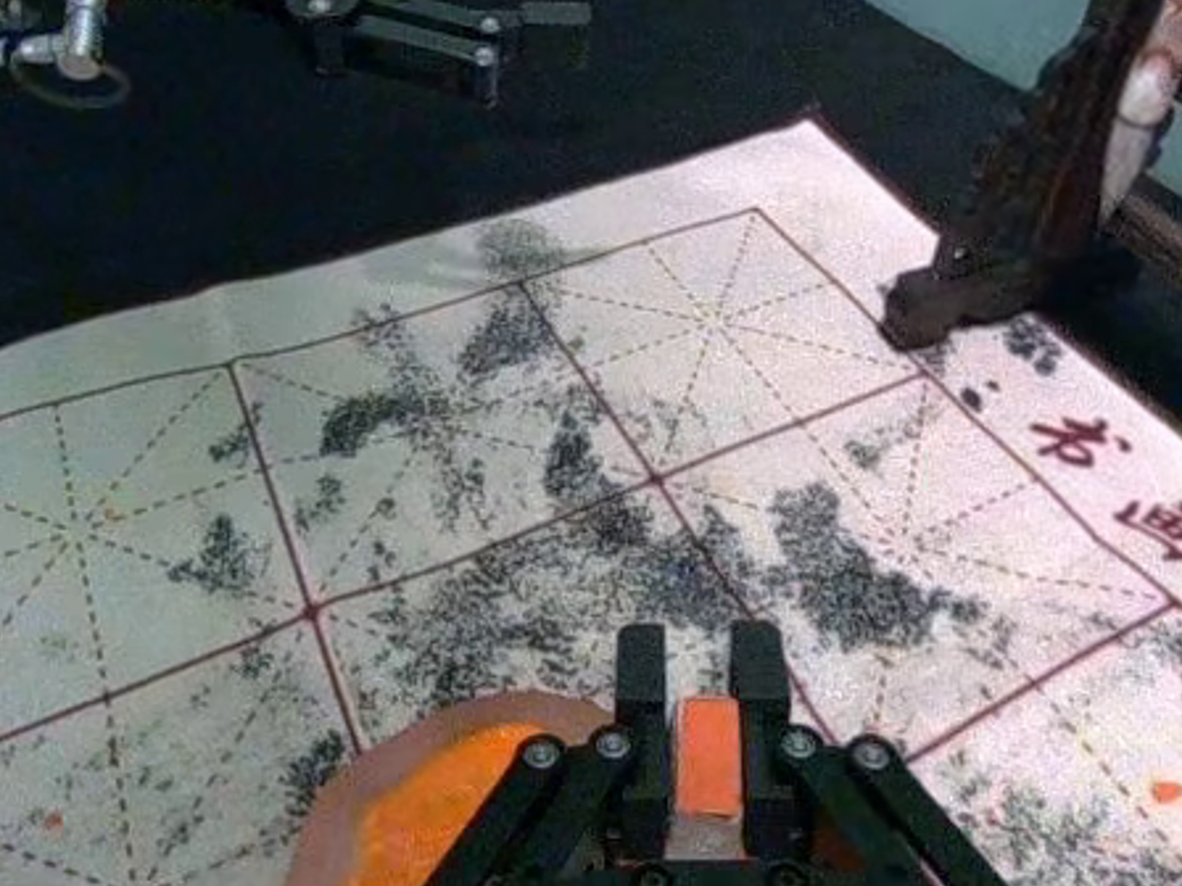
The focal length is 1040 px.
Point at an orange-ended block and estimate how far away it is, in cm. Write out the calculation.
Position in the image: (711, 729)
Endpoints: (708, 700), (708, 816)
Span in pixels = 816 − 700 = 116 px
Physical span ≈ 1.6 cm
Distance from the camera = focal length × physical span ÷ span in pixels = 1040 × 1.6 ÷ 116 = 14.3 cm
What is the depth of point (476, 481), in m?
0.295
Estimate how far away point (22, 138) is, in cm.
41.5
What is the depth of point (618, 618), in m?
0.263
